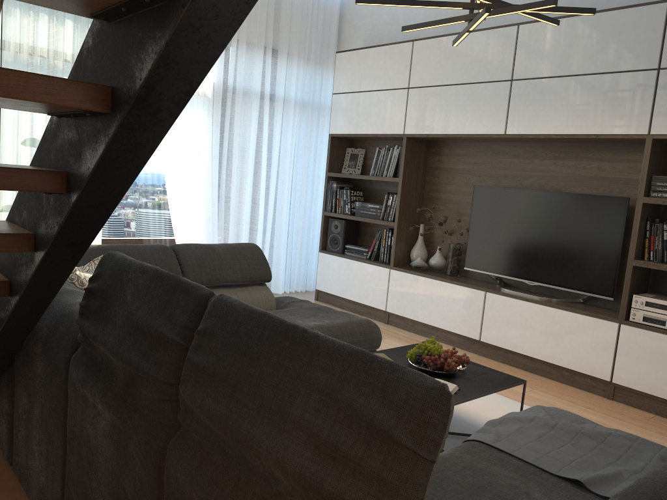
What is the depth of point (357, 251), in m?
5.609
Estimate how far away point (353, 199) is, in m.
5.593
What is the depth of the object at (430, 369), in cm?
295.9
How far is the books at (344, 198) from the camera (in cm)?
576.8
